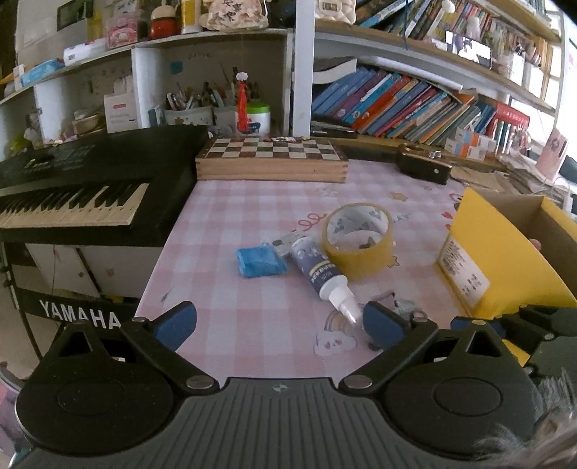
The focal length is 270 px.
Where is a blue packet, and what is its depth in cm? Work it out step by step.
Location: (260, 261)
Edge pixels: (238, 265), (283, 257)
Span in pixels = √((283 − 238)² + (265 − 257)²) = 46 px
Physical span ≈ 5.1 cm
Distance from the camera = focal length × physical span / span in pixels = 270 × 5.1 / 46 = 29.9 cm
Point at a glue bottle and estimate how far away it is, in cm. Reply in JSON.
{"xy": [323, 275], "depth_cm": 26.5}
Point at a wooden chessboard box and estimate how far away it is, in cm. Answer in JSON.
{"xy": [272, 158], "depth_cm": 47.2}
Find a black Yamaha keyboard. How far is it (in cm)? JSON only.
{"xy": [71, 194], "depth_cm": 42.4}
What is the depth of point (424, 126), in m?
0.645
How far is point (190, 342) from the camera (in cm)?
22.9
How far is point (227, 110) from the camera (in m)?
0.699
